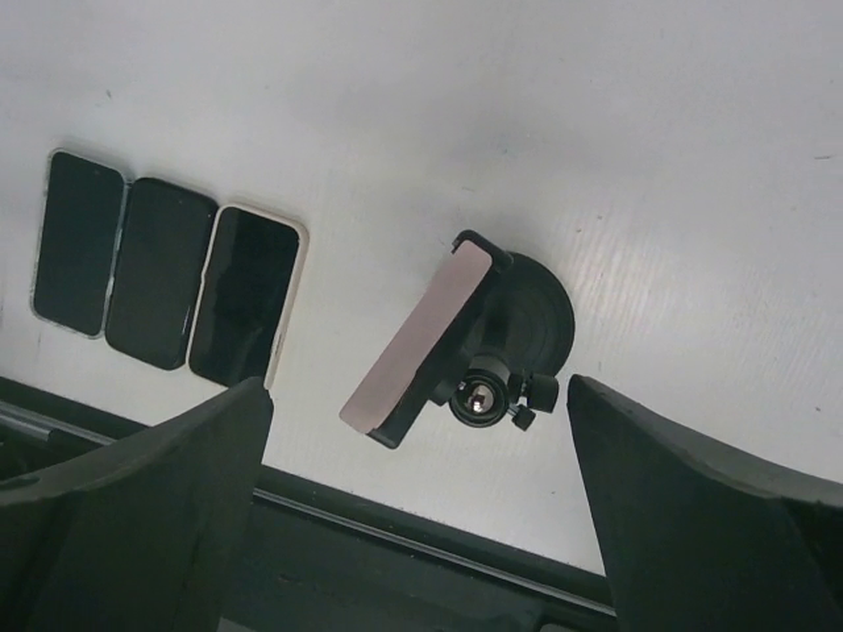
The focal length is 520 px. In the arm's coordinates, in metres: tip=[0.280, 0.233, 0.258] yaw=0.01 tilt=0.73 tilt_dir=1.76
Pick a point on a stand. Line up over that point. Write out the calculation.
Stand: at (419, 385)
Going straight down, the gripper lands at: (427, 367)
Offset right in the picture: about -0.004 m
Offset up in the picture: about -0.009 m
Picture right, in the arm's axes = (cos(yaw), sin(yaw)) = (cos(0.01), sin(0.01)) = (1.000, 0.010)
Picture up, in the arm's axes = (-sin(yaw), cos(yaw)) = (-0.010, 1.000)
Move = offset right * picture right + offset up * picture up = -0.004 * (1.000, 0.010) + (-0.009) * (-0.010, 1.000) = (-0.004, -0.009) m
Target = tip + move = (0.280, 0.233) + (-0.004, -0.009) = (0.276, 0.224) m
Distance to move = sqrt((-0.004)^2 + (-0.009)^2) = 0.010 m
Lined up already (within 0.02 m)? 0.010 < 0.02, so yes
